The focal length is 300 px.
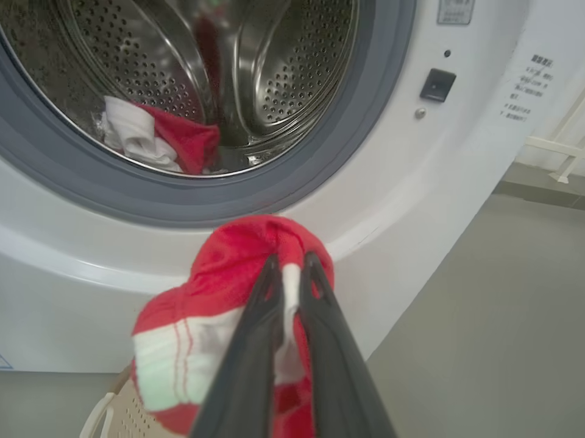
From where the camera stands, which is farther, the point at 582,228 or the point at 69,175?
the point at 582,228

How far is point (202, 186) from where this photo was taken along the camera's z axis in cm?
29.6

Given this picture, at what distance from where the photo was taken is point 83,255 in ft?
0.94

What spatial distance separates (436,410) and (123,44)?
0.79 m

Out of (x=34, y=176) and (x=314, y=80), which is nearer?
(x=34, y=176)

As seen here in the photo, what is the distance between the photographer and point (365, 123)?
23.4 cm

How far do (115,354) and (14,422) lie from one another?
0.16 metres

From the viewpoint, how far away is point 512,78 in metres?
0.21

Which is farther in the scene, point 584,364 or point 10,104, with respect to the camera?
point 584,364

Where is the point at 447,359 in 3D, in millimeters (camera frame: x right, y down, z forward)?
(299, 273, 569)

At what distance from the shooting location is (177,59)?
47.4 centimetres

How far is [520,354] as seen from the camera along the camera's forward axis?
0.61 m

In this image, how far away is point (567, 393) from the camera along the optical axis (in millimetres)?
558

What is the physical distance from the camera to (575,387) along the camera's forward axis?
572mm

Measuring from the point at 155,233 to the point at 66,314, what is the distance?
5.99 inches

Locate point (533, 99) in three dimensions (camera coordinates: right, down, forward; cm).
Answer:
(18.5, -9.2, 21.8)

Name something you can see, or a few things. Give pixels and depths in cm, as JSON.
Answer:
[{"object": "steel drum", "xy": [279, 61], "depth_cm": 47.7}]

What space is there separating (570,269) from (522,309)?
357 millimetres
